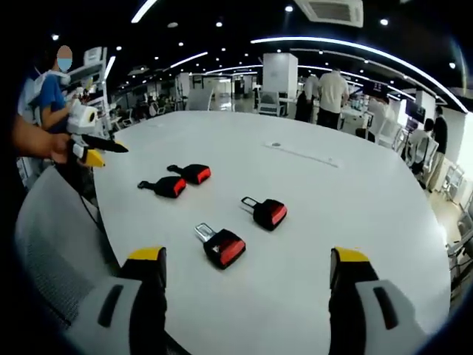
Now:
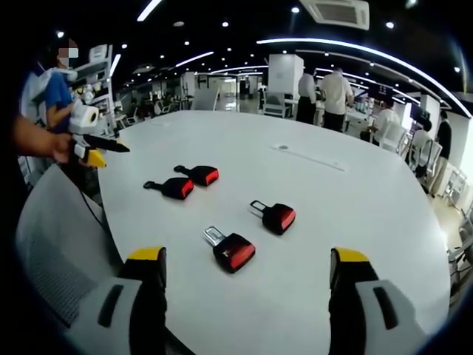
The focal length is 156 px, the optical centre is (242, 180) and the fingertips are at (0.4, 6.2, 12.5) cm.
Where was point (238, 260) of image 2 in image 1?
[228, 256]
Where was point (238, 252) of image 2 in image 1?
[228, 248]
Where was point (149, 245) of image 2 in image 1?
[148, 245]
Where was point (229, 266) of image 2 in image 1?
[219, 262]
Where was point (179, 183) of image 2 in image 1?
[172, 181]
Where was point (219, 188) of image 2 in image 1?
[211, 185]
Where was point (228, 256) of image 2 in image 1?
[218, 252]
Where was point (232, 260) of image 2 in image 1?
[222, 256]
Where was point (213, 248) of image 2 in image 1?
[203, 244]
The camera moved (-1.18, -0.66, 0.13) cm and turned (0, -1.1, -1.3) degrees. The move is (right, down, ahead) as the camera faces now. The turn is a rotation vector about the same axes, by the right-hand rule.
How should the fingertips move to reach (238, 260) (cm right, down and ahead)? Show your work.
Match in image 1: (228, 256)
Lens distortion: small
With the camera's turn undone = (228, 256) rotated by (0, 1.1, 1.3) degrees = (229, 256)
Parallax in x = 229 - 238 = -9 px, too small to triangulate
Estimated depth ≈ 19.6 cm
Right of the camera ≈ -0.5 cm
Down from the camera ≈ 11.0 cm
Offset = (right, down, depth) - fingertips = (-0.5, 11.0, 19.6) - (0.4, 6.2, 12.5) = (-0.9, 4.8, 7.1) cm
Would closing now pinch that exact spot? no
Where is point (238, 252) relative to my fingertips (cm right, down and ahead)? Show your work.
Match in image 1: (228, 248)
Lens distortion: small
With the camera's turn undone = (228, 248) rotated by (0, 1.1, 1.3) degrees = (229, 248)
Parallax in x = 229 - 238 = -9 px, too small to triangulate
Estimated depth ≈ 20.3 cm
Right of the camera ≈ -0.5 cm
Down from the camera ≈ 10.1 cm
Offset = (right, down, depth) - fingertips = (-0.5, 10.1, 20.3) - (0.4, 6.2, 12.5) = (-0.9, 3.9, 7.8) cm
Would closing now pinch that exact spot? no
